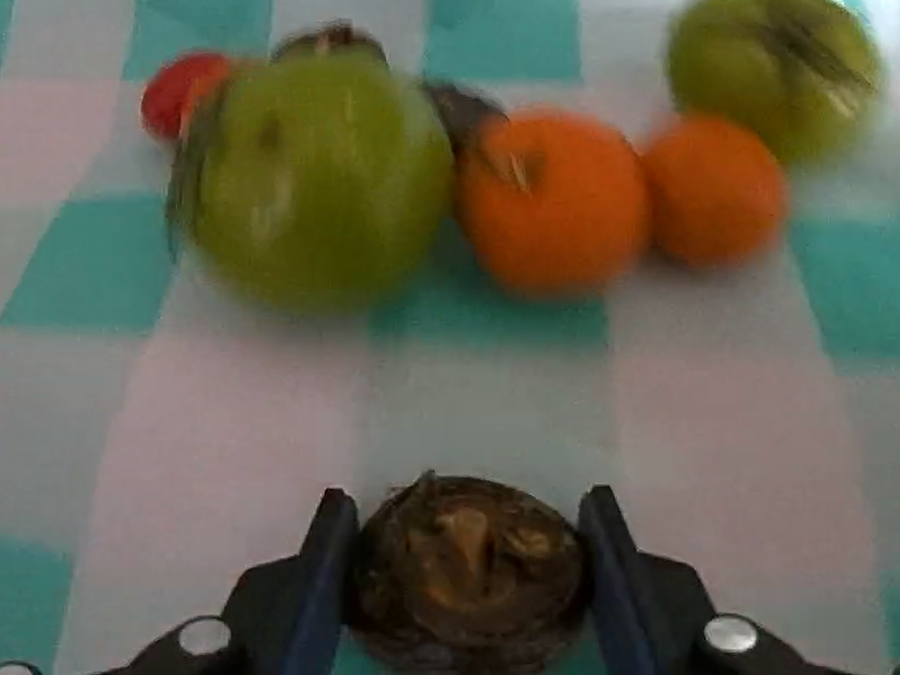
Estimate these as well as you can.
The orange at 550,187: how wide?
1.7 inches
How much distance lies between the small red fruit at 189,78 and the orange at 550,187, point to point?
4.9 inches
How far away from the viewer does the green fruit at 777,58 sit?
6.1 inches
